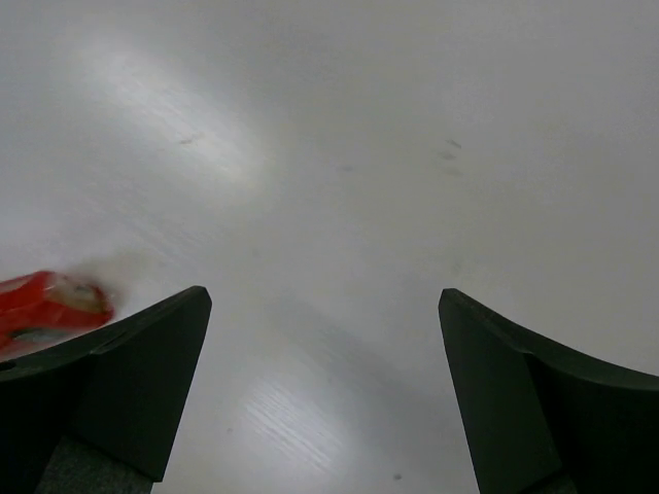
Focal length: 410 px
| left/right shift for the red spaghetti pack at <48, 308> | 17 cm to the left |
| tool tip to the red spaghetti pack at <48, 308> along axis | 4 cm |
